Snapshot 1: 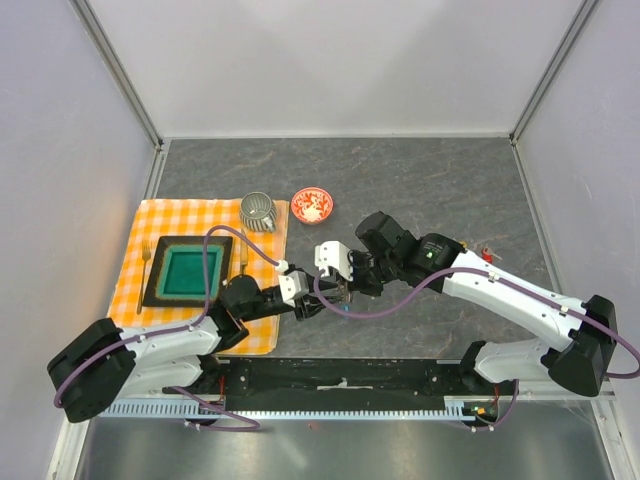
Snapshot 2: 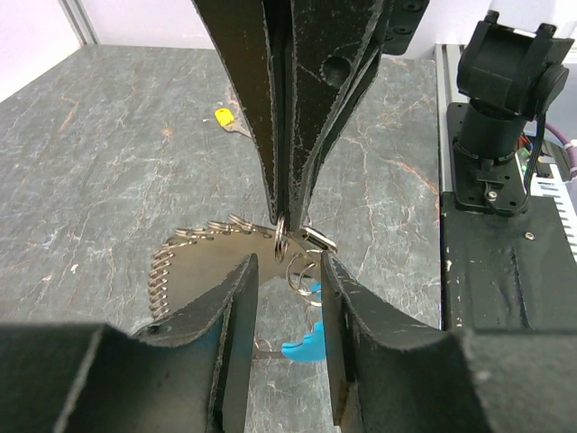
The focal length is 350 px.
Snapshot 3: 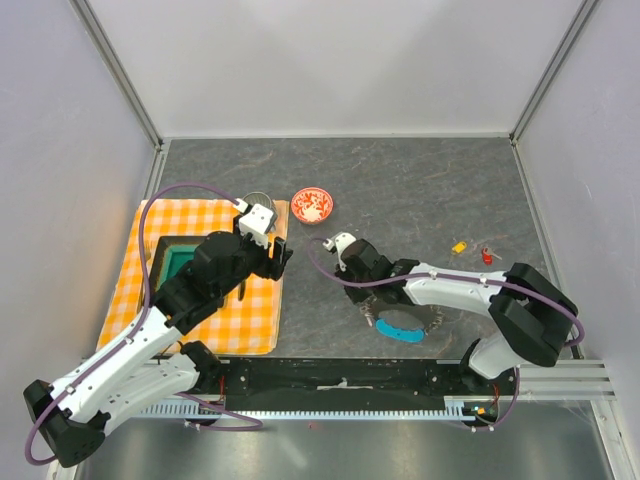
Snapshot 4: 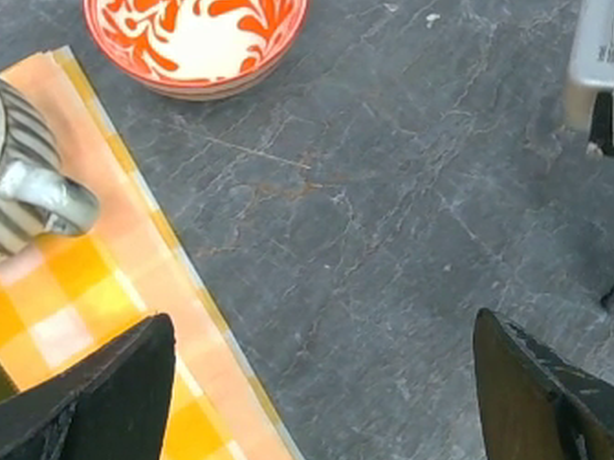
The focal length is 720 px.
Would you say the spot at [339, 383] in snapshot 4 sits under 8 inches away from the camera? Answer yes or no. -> No
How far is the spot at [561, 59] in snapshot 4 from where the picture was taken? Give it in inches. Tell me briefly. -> Close to 16.4 inches.
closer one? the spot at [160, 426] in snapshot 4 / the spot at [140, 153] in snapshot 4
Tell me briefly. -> Should be the spot at [160, 426] in snapshot 4.
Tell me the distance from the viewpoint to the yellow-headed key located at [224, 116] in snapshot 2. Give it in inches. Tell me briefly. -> 20.2 inches.
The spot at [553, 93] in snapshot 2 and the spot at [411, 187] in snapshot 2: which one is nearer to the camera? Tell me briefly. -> Going with the spot at [553, 93] in snapshot 2.
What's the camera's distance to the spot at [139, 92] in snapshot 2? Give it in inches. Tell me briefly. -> Roughly 22.9 inches from the viewpoint.
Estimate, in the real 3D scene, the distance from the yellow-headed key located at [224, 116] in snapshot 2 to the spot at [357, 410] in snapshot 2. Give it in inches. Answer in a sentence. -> That's roughly 19.4 inches.
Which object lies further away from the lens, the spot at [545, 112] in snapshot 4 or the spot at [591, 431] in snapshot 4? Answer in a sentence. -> The spot at [545, 112] in snapshot 4 is deeper.
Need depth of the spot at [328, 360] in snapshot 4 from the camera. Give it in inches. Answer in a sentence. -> The camera is 14.2 inches from the spot at [328, 360] in snapshot 4.
